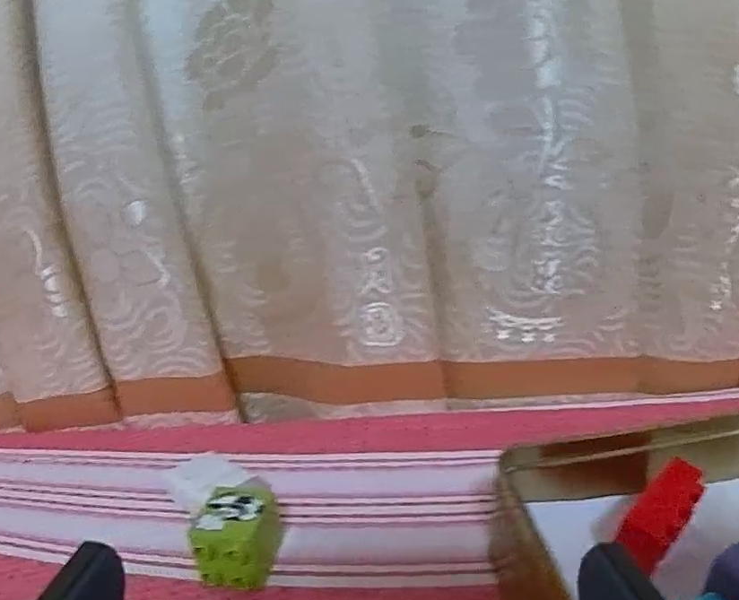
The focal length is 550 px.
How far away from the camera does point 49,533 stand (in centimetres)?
25.8

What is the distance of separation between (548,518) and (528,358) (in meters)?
0.162

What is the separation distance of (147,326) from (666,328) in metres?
0.386

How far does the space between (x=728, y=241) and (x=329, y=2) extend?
0.329 metres

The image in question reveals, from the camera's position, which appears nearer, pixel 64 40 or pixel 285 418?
pixel 64 40

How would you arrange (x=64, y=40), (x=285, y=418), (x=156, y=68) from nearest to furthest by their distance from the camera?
1. (x=64, y=40)
2. (x=156, y=68)
3. (x=285, y=418)

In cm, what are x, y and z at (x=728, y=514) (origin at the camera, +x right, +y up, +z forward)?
(19.5, -10.5, 23.1)

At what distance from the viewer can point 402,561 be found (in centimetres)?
23.7

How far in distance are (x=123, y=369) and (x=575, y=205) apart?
0.334 meters

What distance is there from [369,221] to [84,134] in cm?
19.0

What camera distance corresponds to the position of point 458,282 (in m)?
0.376

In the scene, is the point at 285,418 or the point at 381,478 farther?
the point at 285,418

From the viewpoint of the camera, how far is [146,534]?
0.261 m

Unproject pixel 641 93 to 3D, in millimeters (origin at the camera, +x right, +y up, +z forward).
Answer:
(197, 158, 348)

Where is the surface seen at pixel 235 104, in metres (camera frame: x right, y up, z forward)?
(-0.087, 0.133, 0.344)

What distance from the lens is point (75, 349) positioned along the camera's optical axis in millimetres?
362

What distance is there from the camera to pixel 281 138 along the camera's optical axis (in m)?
0.338

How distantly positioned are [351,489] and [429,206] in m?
0.190

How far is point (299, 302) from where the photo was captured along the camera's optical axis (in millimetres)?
375

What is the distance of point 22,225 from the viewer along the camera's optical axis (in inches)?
12.81

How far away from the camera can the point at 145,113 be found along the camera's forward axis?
321mm

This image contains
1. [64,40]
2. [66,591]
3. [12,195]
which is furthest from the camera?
[12,195]

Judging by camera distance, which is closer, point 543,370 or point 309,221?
point 309,221
